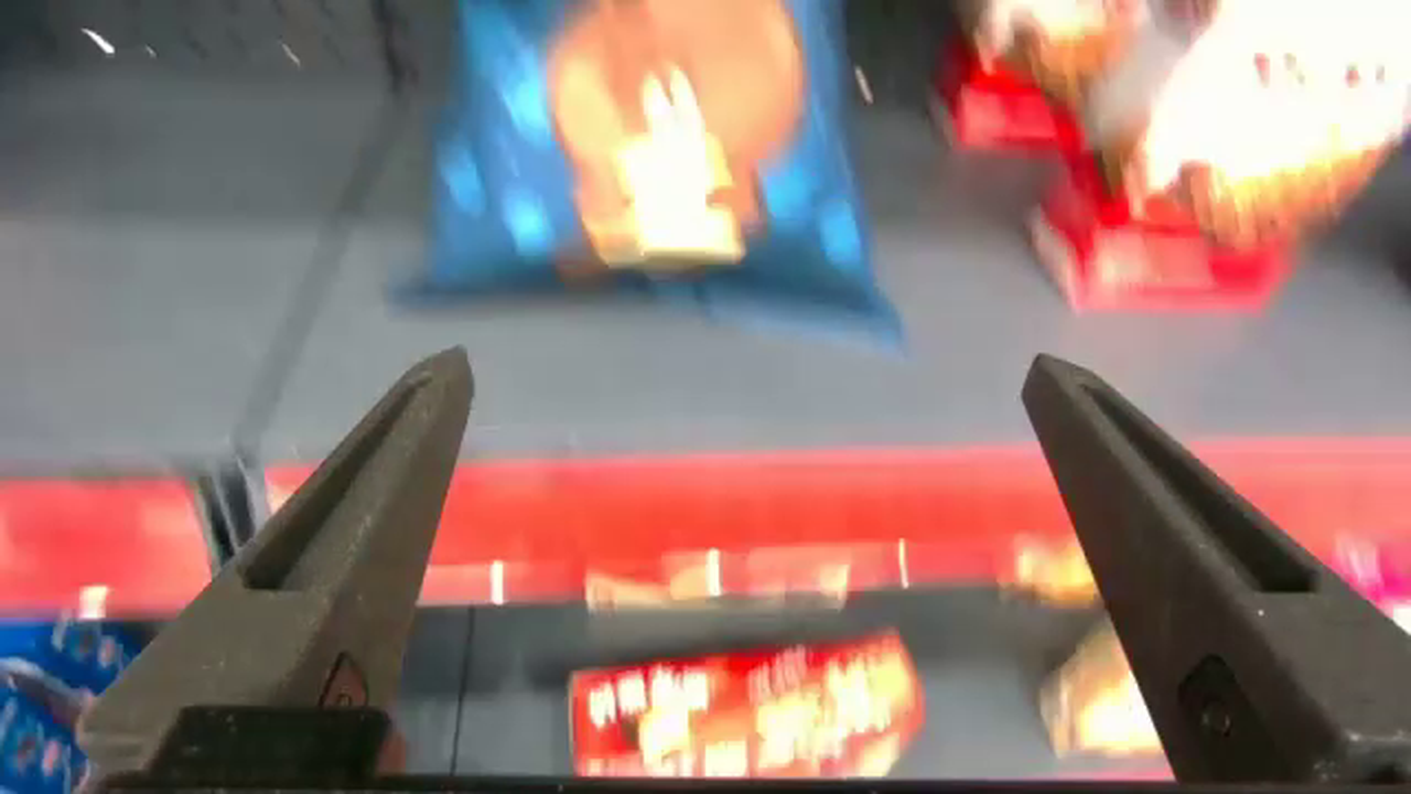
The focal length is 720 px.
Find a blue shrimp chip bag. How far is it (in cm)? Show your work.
Location: (644, 166)
Edges: (441, 133), (852, 168)
Apparent size = √((852 - 441)² + (168 - 133)²) = 412 px
Actual size ≈ 15.1 cm
Depth = focal length × actual size / apparent size = 720 × 15.1 / 412 = 26.4 cm
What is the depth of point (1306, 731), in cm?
6.4
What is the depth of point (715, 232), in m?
0.254
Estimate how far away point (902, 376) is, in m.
0.289
